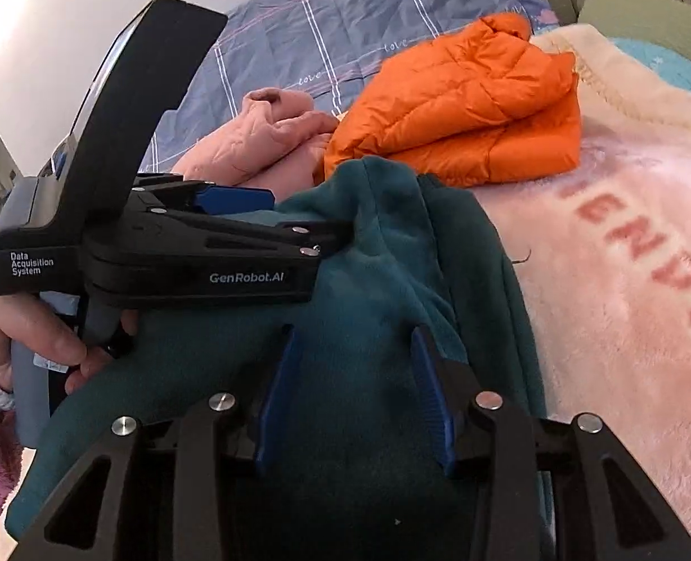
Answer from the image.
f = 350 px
Q1. Tell me by how much point x=242, y=60 is farther from the camera than point x=240, y=397. A rough figure will do.
A1. Around 30 inches

Q2. Tell me by how much point x=259, y=46 is farther from the camera than point x=312, y=526. A rough figure will do.
A2. Around 29 inches

Q3. Tell me by how much point x=459, y=132 is farther from the camera than point x=592, y=382. A rough figure will do.
A3. Around 5 inches

Q4. Give the 3D distance separating point x=259, y=46 and point x=459, y=132. A rough figure will do.
A4. Around 35 inches

Q5. How far does point x=312, y=526 sit from point x=592, y=382? A rough figure will do.
A5. Around 5 inches

Q6. Now find how far point x=274, y=0 is from point x=242, y=60. A rough figure will do.
A6. Around 9 inches

